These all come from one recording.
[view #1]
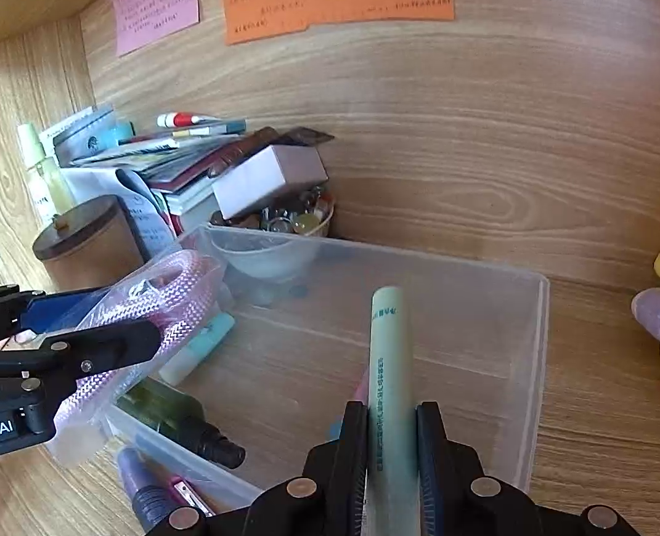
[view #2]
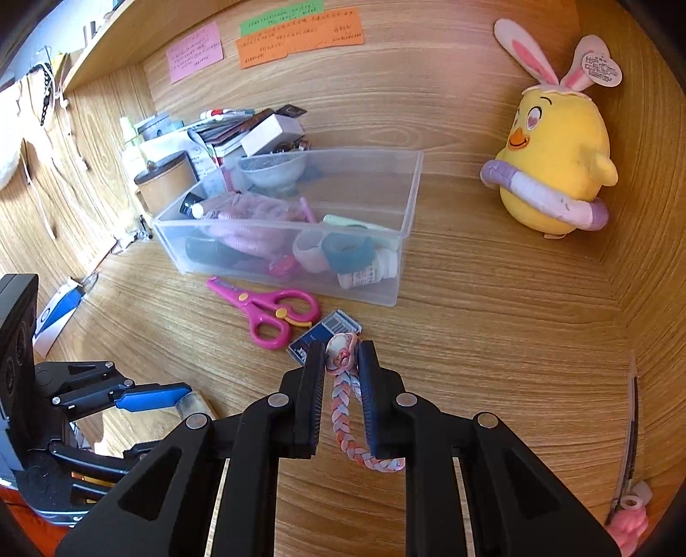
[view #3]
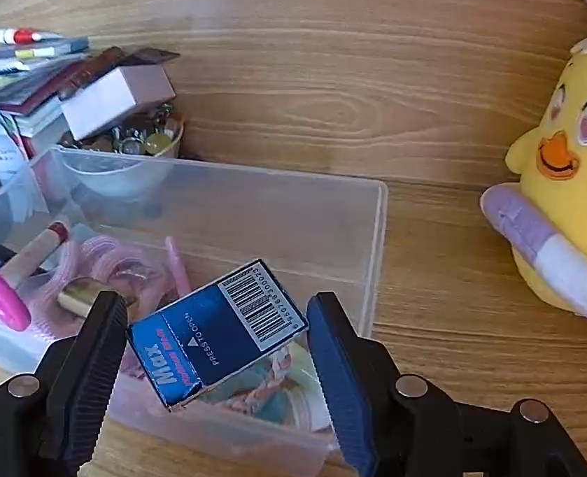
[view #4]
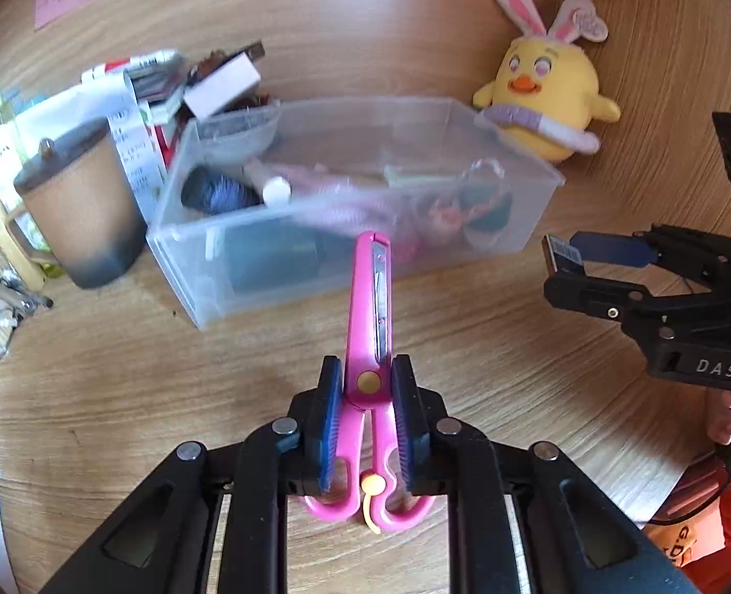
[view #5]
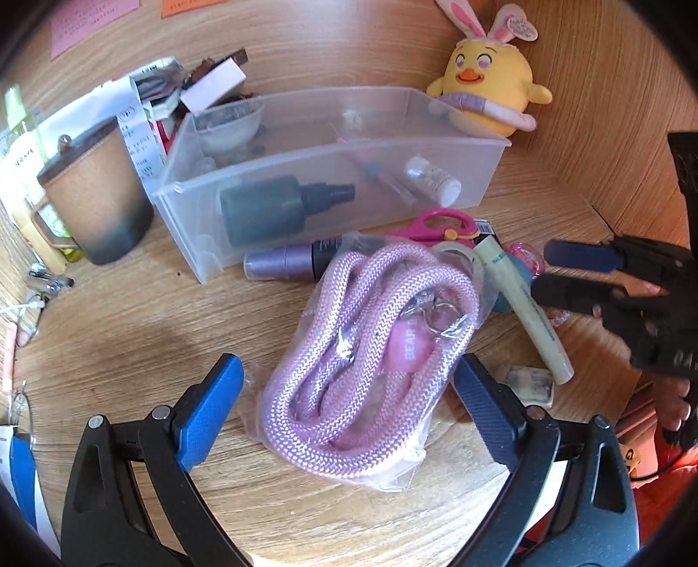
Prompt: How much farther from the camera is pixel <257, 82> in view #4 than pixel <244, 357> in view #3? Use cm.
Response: 12.3 centimetres

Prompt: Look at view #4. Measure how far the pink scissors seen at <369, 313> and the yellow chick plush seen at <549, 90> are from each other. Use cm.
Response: 35.1 centimetres

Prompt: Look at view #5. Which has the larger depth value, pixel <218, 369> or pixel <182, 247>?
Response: pixel <182, 247>

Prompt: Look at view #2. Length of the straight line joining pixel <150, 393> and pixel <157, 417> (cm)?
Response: 4.5 centimetres

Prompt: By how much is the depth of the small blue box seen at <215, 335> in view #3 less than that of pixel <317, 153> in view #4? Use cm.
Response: 16.7 centimetres

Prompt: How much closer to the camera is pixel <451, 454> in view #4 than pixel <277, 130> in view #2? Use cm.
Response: 25.0 centimetres

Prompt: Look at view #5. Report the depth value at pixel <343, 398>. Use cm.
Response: 10.6 centimetres

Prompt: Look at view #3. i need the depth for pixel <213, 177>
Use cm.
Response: 27.9 centimetres

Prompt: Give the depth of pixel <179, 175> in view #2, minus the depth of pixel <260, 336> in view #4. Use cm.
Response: 11.7 centimetres

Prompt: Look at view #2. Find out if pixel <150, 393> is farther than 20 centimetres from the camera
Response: nope

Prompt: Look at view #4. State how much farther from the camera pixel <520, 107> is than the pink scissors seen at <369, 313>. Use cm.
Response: 16.1 centimetres

